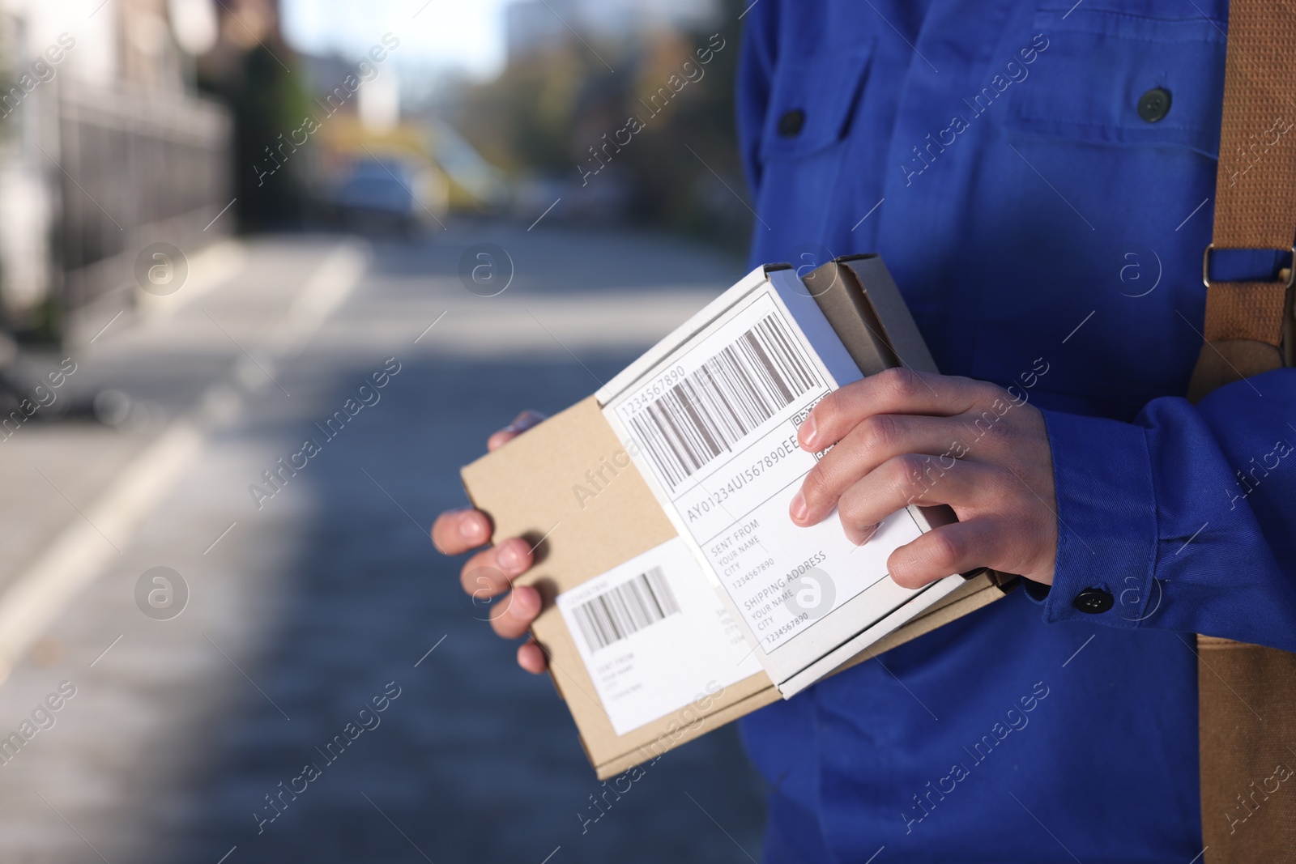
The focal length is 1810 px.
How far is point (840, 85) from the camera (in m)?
1.033
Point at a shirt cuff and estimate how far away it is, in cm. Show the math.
Pixel: (1101, 522)
Edges: (1098, 419), (1103, 623)
Size in pixels = √((1103 − 1098)² + (623 − 419)²) = 204 px
Physical size ≈ 9.4 cm
Depth = focal length × physical size / size in pixels = 1810 × 9.4 / 204 = 83.4 cm
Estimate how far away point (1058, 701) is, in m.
0.930
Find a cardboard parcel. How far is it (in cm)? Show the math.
Pixel: (714, 520)
Edges: (586, 753), (866, 255)
Size in pixels = √((866 − 586)² + (753 − 255)²) = 571 px
Physical size ≈ 28.6 cm
Depth = focal length × physical size / size in pixels = 1810 × 28.6 / 571 = 90.7 cm
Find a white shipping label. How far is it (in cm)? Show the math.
Pixel: (751, 472)
Edges: (699, 342), (813, 622)
Size in pixels = √((813 − 699)² + (622 − 342)²) = 302 px
Physical size ≈ 14.8 cm
Depth = focal length × physical size / size in pixels = 1810 × 14.8 / 302 = 88.7 cm
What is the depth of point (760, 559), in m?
0.886
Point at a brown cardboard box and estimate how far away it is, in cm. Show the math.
Pixel: (641, 520)
Edges: (533, 632), (910, 321)
Size in pixels = √((910 − 533)² + (632 − 321)²) = 489 px
Physical size ≈ 25.8 cm
Depth = focal length × physical size / size in pixels = 1810 × 25.8 / 489 = 95.5 cm
